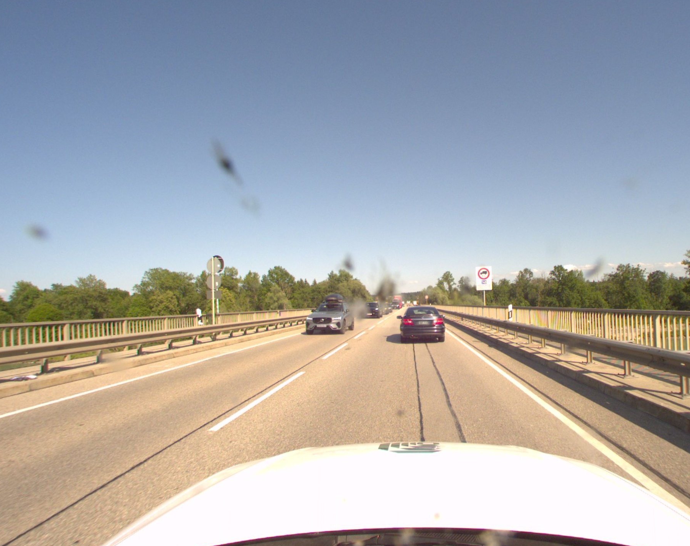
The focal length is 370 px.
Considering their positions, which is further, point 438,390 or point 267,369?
point 267,369

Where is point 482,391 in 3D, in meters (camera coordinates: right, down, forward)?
(2.37, 2.00, 5.97)

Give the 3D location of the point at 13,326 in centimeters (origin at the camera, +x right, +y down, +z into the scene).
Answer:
(-706, 121, 931)

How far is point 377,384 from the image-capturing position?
6.93m

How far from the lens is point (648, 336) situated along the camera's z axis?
21.7ft

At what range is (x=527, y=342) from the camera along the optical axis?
36.0ft

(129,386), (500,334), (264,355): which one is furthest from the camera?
(500,334)

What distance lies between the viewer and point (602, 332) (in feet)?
27.1

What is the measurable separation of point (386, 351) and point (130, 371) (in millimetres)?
6614

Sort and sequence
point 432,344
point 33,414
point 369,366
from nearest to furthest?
point 33,414 → point 369,366 → point 432,344

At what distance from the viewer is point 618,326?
303 inches

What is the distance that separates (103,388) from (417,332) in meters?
8.64

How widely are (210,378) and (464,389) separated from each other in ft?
17.6

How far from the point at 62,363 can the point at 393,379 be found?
8.36 metres

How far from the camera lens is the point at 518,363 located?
27.5ft

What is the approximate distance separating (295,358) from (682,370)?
29.2ft

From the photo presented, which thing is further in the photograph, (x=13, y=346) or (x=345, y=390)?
(x=13, y=346)

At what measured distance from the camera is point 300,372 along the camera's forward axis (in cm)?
864

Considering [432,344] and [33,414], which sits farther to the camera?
[432,344]

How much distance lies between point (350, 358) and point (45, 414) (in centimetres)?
637

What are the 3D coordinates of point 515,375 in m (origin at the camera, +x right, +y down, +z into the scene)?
(3.47, 2.04, 6.99)

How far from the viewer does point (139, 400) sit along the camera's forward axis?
6.63 m

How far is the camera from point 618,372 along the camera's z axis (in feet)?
19.4
